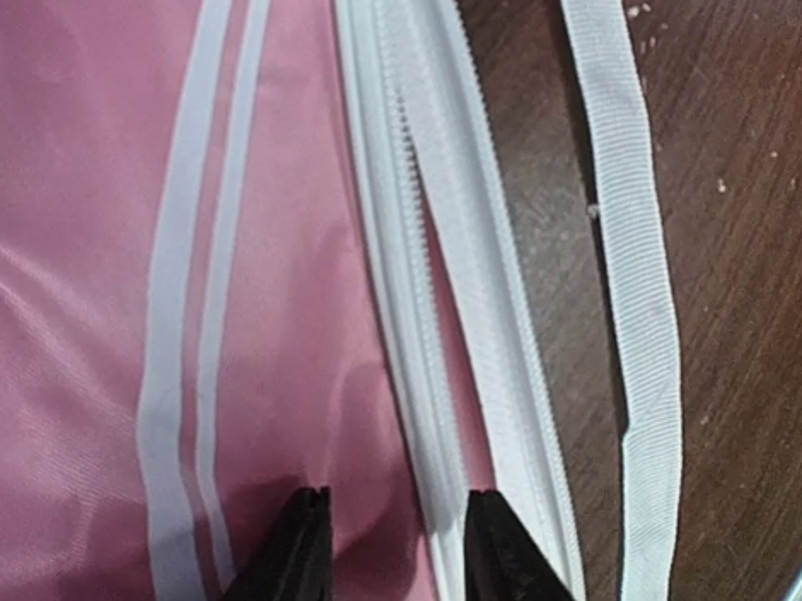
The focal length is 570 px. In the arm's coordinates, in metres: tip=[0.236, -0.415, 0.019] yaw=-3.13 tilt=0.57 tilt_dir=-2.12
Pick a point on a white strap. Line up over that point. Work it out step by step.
White strap: pixel (644, 316)
Spot straight below the gripper: (388, 505)
Error right in the picture ≈ 0.060 m
Error up in the picture ≈ 0.032 m
Picture right, in the arm's axes = (cos(yaw), sin(yaw)) = (cos(-3.13), sin(-3.13)) = (-1.000, -0.012)
Picture up, in the arm's axes = (-sin(yaw), cos(yaw)) = (0.012, -1.000)
Move = error right × picture right + error up × picture up = 0.060 × (-1.000, -0.012) + 0.032 × (0.012, -1.000) = (-0.060, -0.033) m
New position = tip + move = (0.236, -0.415) + (-0.060, -0.033) = (0.176, -0.448) m
Length of the move = √((-0.060)² + (-0.033)²) = 0.068 m
Lined up before the move (within 0.02 m)? 0.068 ≥ 0.02, so no
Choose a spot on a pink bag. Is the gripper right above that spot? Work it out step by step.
Pink bag: pixel (135, 311)
Spot straight below the gripper: (388, 505)
Error right in the picture ≈ -0.044 m
Error up in the picture ≈ 0.038 m
Picture right, in the arm's axes = (cos(yaw), sin(yaw)) = (cos(-3.13), sin(-3.13)) = (-1.000, -0.012)
Picture up, in the arm's axes = (-sin(yaw), cos(yaw)) = (0.012, -1.000)
Move = error right × picture right + error up × picture up = -0.044 × (-1.000, -0.012) + 0.038 × (0.012, -1.000) = (0.044, -0.037) m
New position = tip + move = (0.236, -0.415) + (0.044, -0.037) = (0.280, -0.452) m
Length of the move = √(0.044² + (-0.037)²) = 0.057 m
Lined up (within 0.02 m)? 0.057 ≥ 0.02, so no
